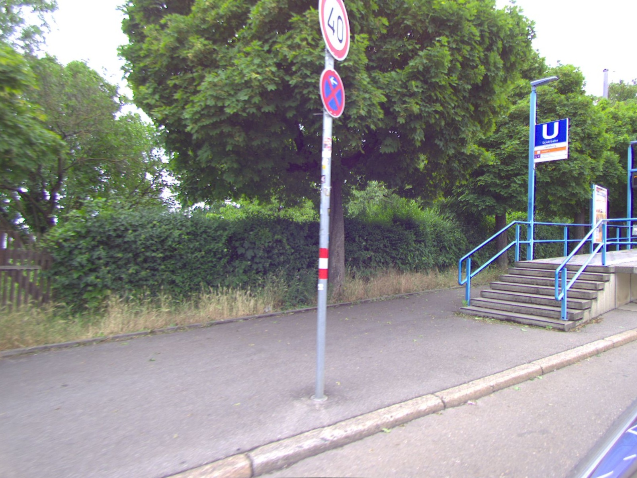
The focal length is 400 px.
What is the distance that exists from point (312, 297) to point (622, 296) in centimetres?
625

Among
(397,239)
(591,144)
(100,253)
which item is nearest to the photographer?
(100,253)

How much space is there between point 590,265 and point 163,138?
27.8 ft

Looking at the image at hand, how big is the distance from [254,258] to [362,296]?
8.50 feet

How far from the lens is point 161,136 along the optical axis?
696 centimetres

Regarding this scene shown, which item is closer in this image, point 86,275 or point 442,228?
point 86,275

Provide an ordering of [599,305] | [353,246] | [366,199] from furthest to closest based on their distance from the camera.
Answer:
[366,199], [353,246], [599,305]

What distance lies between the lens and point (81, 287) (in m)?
6.09

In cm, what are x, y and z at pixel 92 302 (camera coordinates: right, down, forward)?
(-343, 93, 606)

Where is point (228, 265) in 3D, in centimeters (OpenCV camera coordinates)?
(-177, 50, 781)

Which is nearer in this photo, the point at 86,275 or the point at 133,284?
the point at 86,275

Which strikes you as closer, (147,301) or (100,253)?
(100,253)

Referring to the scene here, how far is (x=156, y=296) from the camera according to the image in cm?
668

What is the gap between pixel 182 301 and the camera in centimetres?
731

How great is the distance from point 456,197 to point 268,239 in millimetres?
7462

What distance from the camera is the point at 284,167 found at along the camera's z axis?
30.6 feet

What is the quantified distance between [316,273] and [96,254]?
503 cm

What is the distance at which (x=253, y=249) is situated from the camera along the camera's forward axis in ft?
26.0

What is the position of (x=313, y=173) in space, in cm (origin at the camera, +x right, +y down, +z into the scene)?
(-9, -136, 848)

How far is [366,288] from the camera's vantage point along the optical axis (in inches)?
364

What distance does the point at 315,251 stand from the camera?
29.3 ft

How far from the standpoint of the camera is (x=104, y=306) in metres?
6.28

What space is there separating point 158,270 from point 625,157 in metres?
18.9
